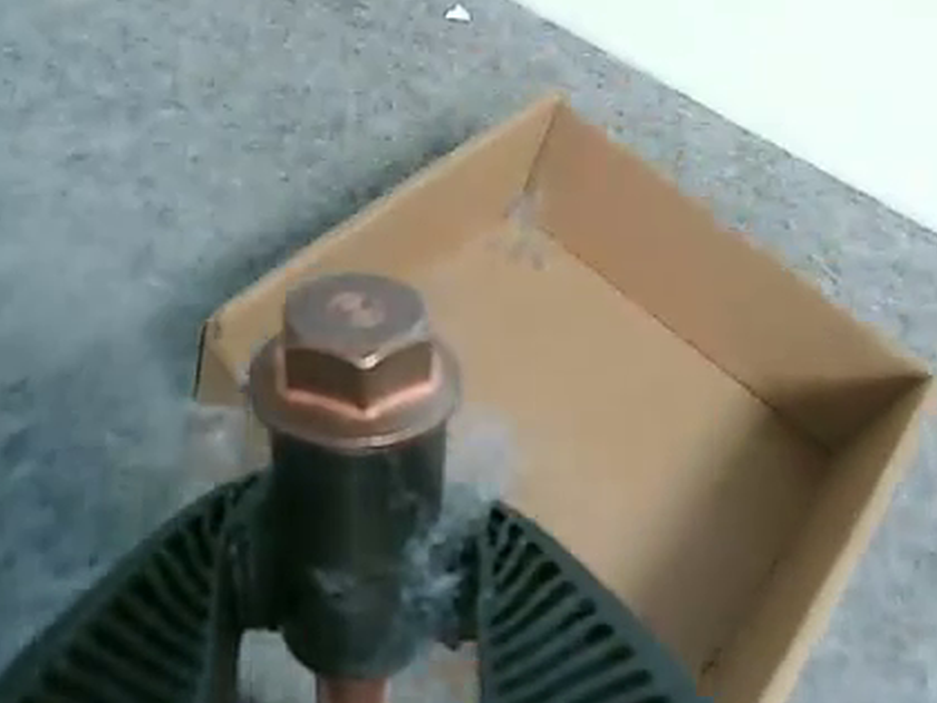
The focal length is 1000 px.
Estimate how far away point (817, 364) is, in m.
0.32
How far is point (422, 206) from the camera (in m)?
0.30
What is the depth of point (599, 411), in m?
0.32
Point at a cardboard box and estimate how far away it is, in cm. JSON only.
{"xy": [712, 425], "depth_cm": 32.9}
